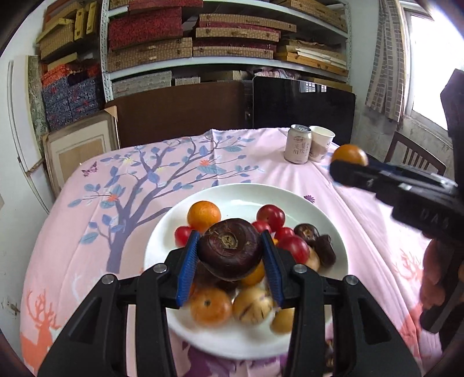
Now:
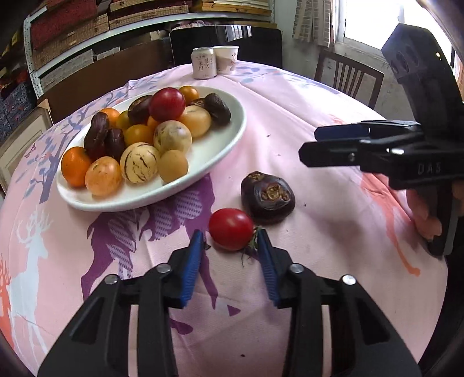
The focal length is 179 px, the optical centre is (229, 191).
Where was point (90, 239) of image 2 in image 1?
[187, 351]
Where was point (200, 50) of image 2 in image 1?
[299, 131]
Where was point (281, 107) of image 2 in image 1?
[367, 235]
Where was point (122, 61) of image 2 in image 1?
[201, 95]
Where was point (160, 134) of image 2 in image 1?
hidden
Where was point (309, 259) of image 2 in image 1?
out of view
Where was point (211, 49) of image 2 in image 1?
[309, 133]
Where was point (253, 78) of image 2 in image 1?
hidden
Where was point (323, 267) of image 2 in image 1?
out of view
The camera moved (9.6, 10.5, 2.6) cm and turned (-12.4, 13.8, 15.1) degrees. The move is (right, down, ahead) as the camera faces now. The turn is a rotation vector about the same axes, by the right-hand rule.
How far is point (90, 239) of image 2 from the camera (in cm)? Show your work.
In image 1: (187, 351)
Lens distortion: too large to triangulate
Depth: about 12.8 cm
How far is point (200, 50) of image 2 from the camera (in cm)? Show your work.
In image 1: (299, 131)
Lens distortion: too large to triangulate
Depth: about 34.5 cm
